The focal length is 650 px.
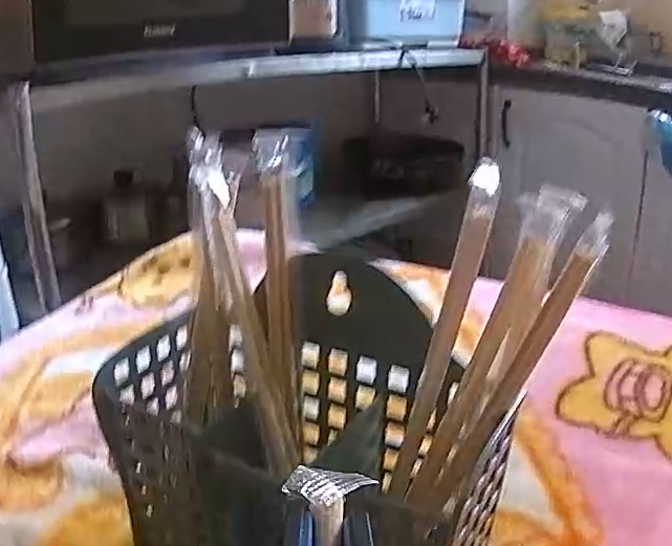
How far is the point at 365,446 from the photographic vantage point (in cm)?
26.8

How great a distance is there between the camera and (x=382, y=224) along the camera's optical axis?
1.40 m

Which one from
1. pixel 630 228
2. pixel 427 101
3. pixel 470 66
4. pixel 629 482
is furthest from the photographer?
pixel 427 101

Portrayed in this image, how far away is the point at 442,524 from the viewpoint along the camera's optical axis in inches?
7.77

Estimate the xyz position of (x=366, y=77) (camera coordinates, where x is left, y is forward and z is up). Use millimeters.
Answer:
(-88, 1810, 571)

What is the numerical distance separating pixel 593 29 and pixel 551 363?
1512mm

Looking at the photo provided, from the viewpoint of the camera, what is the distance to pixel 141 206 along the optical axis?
47.02 inches

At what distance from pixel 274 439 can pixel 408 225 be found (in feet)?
4.88

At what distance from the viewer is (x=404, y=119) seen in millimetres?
1830

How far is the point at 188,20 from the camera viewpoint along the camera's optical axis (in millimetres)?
882

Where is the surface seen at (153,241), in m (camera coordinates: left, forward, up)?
(0.354, 1.227, 0.067)

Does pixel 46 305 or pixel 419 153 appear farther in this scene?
pixel 419 153

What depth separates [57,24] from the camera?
79.9 cm

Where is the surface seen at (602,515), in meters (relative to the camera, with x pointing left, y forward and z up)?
(-0.158, 0.335, -0.137)

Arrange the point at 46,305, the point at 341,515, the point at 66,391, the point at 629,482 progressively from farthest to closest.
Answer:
the point at 46,305 > the point at 66,391 > the point at 629,482 > the point at 341,515

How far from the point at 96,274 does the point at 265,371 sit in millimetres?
896

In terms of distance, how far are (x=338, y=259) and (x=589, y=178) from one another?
4.505ft

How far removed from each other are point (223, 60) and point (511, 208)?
36.86 inches

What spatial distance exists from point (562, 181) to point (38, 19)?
48.70 inches

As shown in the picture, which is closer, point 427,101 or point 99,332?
point 99,332

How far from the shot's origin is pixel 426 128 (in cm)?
178.7

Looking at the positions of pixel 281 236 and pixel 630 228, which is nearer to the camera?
pixel 281 236

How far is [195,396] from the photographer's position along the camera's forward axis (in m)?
0.32
